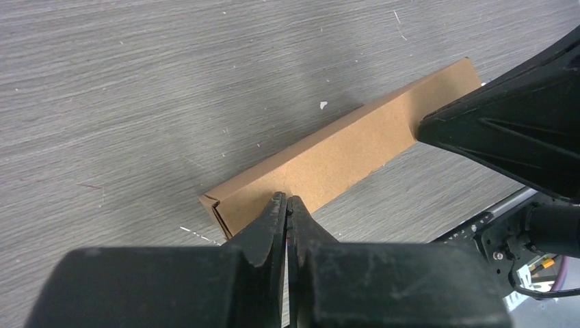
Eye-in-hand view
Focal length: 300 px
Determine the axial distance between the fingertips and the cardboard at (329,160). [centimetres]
2.3
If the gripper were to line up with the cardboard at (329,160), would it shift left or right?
right
